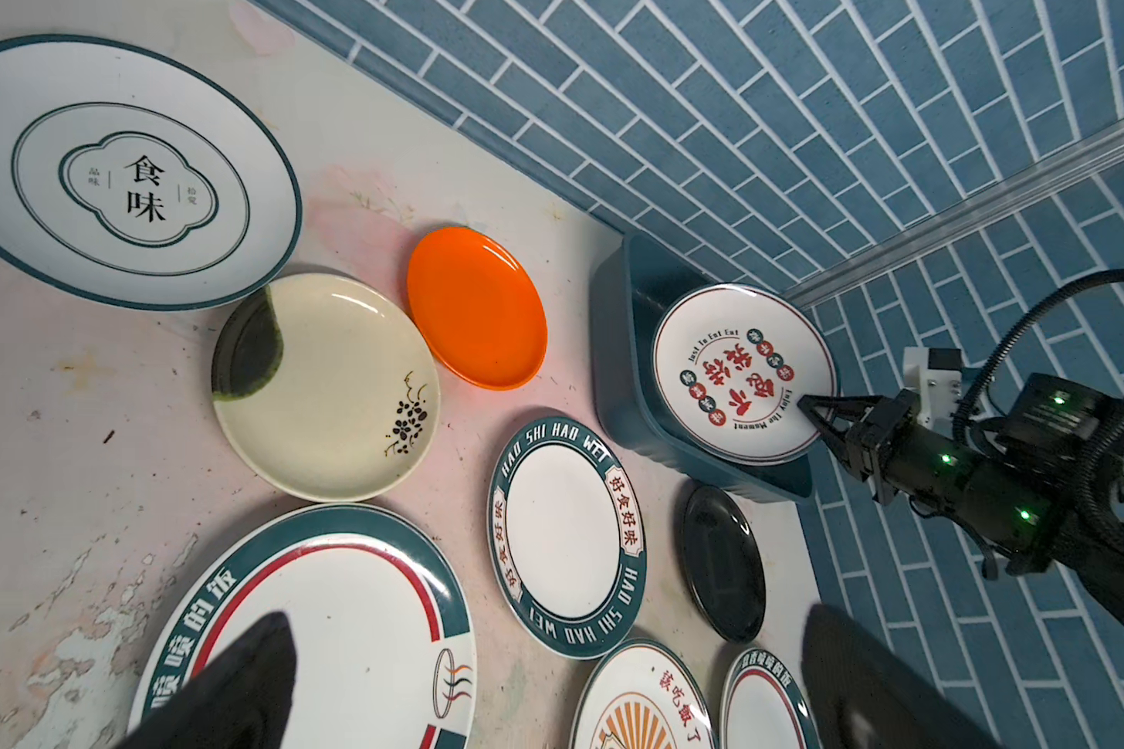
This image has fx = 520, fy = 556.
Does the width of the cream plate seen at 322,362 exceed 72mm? Yes.
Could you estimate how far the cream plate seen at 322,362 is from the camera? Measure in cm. About 36.7cm.
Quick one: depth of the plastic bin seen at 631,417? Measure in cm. About 49.9cm.
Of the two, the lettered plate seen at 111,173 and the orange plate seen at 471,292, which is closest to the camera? The lettered plate.
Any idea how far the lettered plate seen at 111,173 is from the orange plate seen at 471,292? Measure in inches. About 10.4in.
